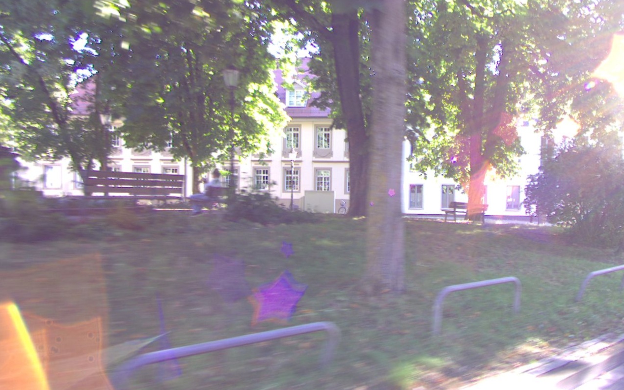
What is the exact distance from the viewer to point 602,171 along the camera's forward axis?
12.2m

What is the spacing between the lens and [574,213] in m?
13.2

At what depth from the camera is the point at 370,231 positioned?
6112 millimetres

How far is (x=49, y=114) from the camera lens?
2346 centimetres

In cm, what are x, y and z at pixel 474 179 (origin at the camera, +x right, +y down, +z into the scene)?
(814, -78, 2389)

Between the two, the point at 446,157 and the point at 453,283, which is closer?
the point at 453,283

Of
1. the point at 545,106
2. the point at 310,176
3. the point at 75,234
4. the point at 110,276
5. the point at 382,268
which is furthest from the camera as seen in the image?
the point at 310,176

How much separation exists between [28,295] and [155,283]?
3.79 ft

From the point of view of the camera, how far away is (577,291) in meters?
6.93

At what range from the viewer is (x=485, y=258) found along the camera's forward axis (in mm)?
9060

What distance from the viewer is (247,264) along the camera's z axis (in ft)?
21.0

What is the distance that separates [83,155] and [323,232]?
16.2 metres

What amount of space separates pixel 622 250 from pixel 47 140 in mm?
21667

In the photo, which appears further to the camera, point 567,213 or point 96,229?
point 567,213

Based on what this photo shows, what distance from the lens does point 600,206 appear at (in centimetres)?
1379

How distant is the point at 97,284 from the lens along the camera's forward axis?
5.06m

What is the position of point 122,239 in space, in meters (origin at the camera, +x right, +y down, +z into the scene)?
(-2.54, 0.58, 6.76)

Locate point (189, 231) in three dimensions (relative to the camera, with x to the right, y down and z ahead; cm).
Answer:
(-186, 55, 763)

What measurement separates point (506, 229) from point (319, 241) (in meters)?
8.95

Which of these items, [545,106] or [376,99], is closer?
[376,99]

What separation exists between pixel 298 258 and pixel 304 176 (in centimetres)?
3276

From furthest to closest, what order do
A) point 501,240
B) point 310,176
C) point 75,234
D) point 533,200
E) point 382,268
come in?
point 310,176 → point 533,200 → point 501,240 → point 75,234 → point 382,268

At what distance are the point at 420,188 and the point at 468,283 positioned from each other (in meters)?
32.0
